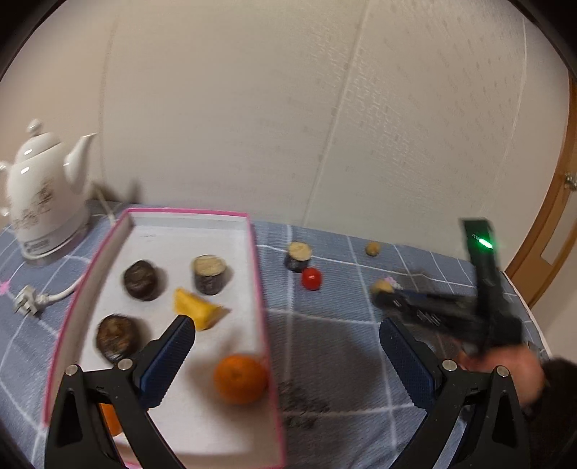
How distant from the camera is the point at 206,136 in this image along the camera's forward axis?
282 mm

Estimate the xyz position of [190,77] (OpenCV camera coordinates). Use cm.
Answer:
(-13.8, -24.8, 22.1)

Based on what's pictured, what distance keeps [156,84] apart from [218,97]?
0.11 meters

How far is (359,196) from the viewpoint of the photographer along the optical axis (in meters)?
0.35

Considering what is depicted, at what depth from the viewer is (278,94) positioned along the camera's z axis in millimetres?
251

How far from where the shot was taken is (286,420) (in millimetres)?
140

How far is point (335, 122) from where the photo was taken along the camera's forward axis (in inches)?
10.93

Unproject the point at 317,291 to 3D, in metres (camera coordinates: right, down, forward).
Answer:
(0.036, 0.048, 0.264)

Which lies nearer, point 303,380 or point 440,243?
point 303,380

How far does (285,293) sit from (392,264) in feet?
0.68

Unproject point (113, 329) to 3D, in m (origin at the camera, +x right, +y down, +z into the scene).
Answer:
(-0.144, 0.065, 0.133)

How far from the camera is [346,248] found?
353 millimetres

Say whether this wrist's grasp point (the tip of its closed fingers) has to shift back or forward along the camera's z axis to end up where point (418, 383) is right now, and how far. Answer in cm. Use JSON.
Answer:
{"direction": "back", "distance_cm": 6.9}

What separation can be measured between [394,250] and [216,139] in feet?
1.18

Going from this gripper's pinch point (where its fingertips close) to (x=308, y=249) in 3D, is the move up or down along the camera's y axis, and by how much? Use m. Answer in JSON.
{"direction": "up", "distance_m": 0.038}

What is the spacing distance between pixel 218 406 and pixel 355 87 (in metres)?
0.40

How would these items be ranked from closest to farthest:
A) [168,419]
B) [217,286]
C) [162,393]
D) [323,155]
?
[162,393] → [168,419] → [217,286] → [323,155]

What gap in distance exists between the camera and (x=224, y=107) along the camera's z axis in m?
0.26

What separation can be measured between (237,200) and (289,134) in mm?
136

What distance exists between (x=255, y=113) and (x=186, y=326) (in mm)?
288

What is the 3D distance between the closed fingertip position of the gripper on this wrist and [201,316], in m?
0.09

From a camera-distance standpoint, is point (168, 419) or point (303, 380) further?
point (303, 380)

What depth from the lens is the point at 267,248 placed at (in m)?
0.31

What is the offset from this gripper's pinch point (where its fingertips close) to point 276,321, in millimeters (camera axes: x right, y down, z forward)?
(-10, 37, 87)

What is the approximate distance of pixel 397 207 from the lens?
1.184ft

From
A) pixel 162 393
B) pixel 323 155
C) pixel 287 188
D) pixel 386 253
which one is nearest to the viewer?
pixel 162 393

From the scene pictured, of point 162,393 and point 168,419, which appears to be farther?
point 168,419
